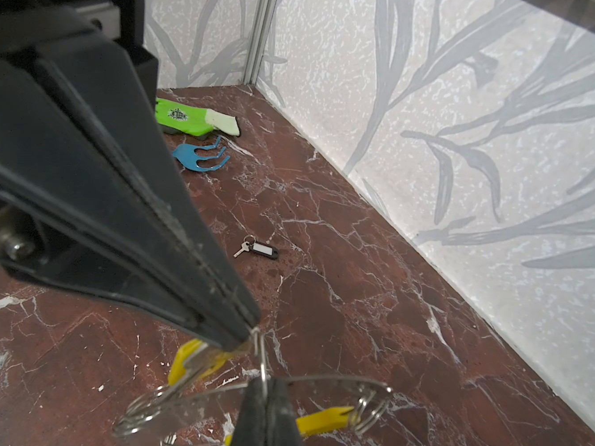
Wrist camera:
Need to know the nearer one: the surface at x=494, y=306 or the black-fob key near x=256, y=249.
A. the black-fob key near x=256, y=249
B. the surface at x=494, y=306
A.

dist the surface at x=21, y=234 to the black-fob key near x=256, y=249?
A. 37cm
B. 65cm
A.

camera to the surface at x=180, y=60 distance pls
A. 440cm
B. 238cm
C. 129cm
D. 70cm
D.

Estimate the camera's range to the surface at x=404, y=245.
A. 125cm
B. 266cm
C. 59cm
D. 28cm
C.

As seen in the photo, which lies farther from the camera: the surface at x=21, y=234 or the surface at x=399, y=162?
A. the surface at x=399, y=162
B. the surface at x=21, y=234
A.

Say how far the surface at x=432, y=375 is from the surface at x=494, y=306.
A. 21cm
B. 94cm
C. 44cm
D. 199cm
A.

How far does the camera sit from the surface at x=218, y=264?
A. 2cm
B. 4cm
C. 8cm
C.

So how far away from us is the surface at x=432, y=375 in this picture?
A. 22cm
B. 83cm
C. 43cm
C.

